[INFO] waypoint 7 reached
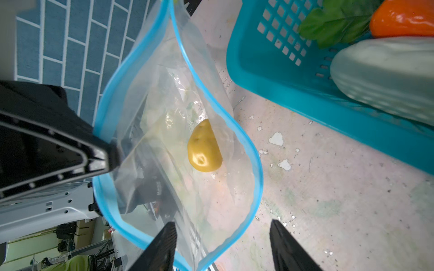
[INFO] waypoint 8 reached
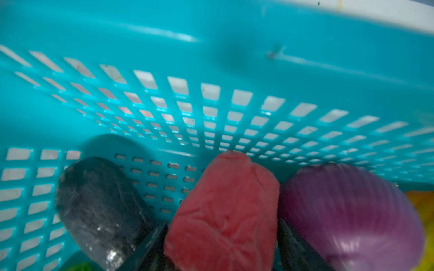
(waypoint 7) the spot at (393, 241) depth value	141mm
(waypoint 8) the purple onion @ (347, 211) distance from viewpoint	77mm
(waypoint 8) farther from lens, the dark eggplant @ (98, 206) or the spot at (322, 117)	the dark eggplant @ (98, 206)
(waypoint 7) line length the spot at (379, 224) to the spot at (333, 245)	50mm
